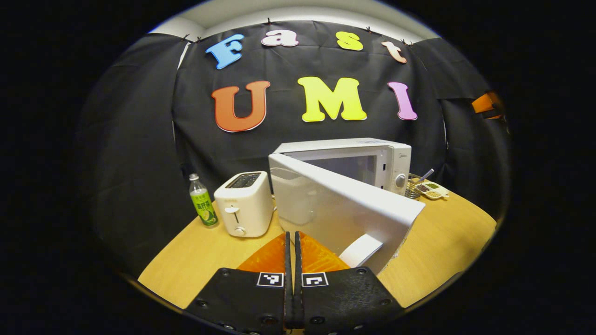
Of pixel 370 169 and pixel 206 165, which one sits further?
pixel 206 165

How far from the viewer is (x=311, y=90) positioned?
652 mm

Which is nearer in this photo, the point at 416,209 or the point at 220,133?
the point at 416,209

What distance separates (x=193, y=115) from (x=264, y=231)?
710 millimetres

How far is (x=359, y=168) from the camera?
50.1cm

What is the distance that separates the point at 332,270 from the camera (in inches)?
2.97

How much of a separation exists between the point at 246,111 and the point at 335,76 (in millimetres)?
520

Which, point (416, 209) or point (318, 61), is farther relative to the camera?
point (318, 61)

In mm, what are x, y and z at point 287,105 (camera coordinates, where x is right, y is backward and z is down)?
(-49, -661, -353)

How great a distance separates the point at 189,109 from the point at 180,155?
28.3cm

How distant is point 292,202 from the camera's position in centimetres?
26.0

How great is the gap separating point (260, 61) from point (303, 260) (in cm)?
91.1

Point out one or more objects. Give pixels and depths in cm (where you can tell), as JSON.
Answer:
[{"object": "toaster", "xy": [242, 204], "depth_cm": 32.5}, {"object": "green-labelled bottle", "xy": [202, 201], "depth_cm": 36.7}, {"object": "wooden table", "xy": [437, 242]}]

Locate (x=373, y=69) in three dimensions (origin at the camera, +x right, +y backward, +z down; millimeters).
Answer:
(462, -610, -693)

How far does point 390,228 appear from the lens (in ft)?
0.30

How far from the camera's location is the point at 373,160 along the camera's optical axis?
40.1cm

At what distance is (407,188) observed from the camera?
46.8 centimetres

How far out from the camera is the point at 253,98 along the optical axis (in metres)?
0.63
